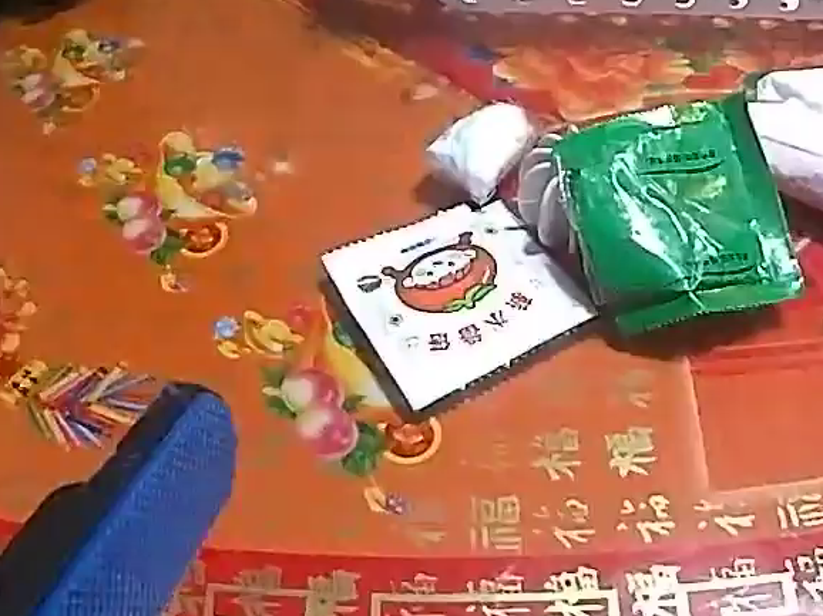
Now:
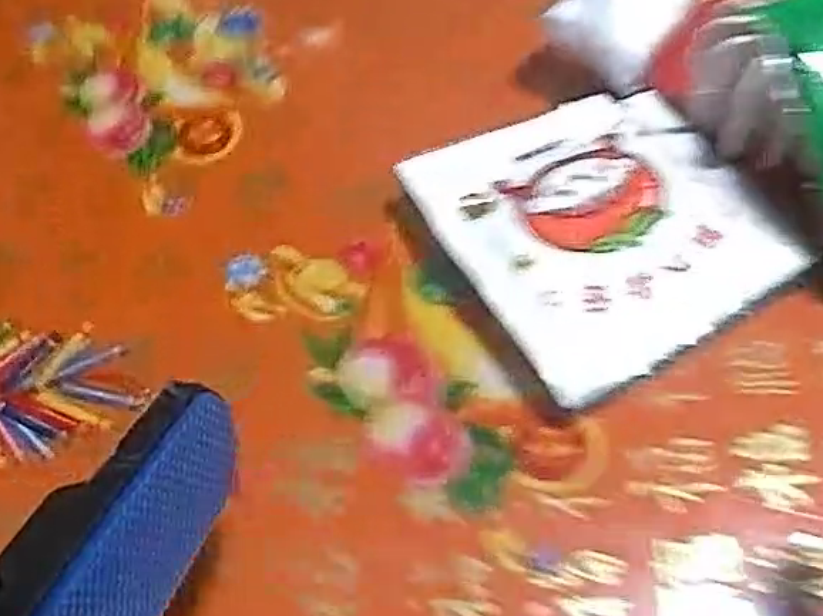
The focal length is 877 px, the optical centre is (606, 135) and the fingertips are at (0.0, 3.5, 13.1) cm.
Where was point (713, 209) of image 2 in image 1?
[527, 282]
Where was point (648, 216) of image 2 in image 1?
[484, 288]
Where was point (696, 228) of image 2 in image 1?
[512, 295]
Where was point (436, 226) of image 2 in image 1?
[344, 297]
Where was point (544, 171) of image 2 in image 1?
[417, 259]
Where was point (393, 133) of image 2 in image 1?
[328, 234]
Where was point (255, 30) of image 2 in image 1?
[239, 162]
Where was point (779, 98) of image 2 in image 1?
[565, 206]
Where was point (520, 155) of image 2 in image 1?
[404, 248]
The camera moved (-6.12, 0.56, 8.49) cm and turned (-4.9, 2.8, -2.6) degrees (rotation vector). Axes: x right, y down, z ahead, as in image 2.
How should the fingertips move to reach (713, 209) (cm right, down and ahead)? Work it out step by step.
In image 1: (527, 282)
Lens distortion: small
Without the rotation = (527, 282) rotated by (4.9, -2.8, 2.6) degrees = (480, 202)
Shift in x = 480 - 713 = -233 px
Pixels from centre = 480 - 606 = -126 px
Depth = (focal length · move right - pixels from centre · move ahead) / shift = (877 · (-6.12) - (-126) · 8.49) / (-233) = (-5367.24 - (-1069.74)) / (-233) = -4297.5 / (-233) = 18.4 cm
Right of the camera = (x - centre x) · depth / focal length = (713 - 606) · 18.4 / 877 = 2.2 cm
Down from the camera = (y - centre y) · depth / focal length = (209 - 135) · 18.4 / 877 = 1.6 cm
From the fingertips = (right, down, depth) - fingertips = (2.2, 1.6, 18.4) - (0.0, 3.5, 13.1) = (2.2, -1.9, 5.3) cm
Between the fingers? no
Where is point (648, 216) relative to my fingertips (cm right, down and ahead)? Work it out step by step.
In image 1: (484, 288)
Lens distortion: small
Without the rotation = (484, 288) rotated by (4.9, -2.8, 2.6) degrees = (436, 206)
Shift in x = 436 - 648 = -212 px
Pixels from centre = 436 - 606 = -170 px
Depth = (focal length · move right - pixels from centre · move ahead) / shift = (877 · (-6.12) - (-170) · 8.49) / (-212) = (-5367.24 - (-1443.3)) / (-212) = -3923.94 / (-212) = 18.5 cm
Right of the camera = (x - centre x) · depth / focal length = (648 - 606) · 18.5 / 877 = 0.9 cm
Down from the camera = (y - centre y) · depth / focal length = (216 - 135) · 18.5 / 877 = 1.7 cm
From the fingertips = (right, down, depth) - fingertips = (0.9, 1.7, 18.5) - (0.0, 3.5, 13.1) = (0.9, -1.8, 5.4) cm
Between the fingers? no
